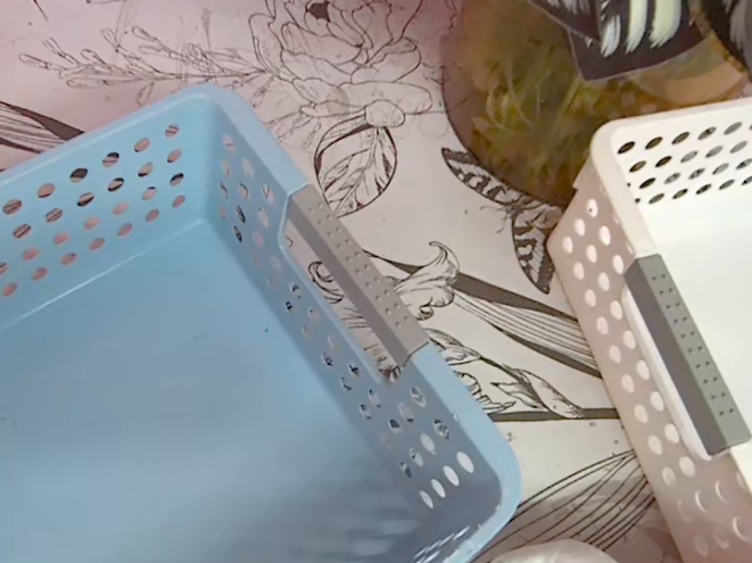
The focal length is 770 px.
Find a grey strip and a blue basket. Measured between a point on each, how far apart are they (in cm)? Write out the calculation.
Grey strip: at (655, 305), depth ≈ 31.3 cm
Blue basket: at (18, 490), depth ≈ 33.5 cm
Offset in the image plane ≈ 27.9 cm
Depth offset = 33.5 - 31.3 = 2.2 cm
Straight-line distance = sqrt(offset in the image plane^2 + depth offset^2) = sqrt(27.9^2 + 2.2^2) = 28.0 cm
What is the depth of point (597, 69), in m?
0.254
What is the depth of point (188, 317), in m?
0.377
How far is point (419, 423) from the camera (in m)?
0.309
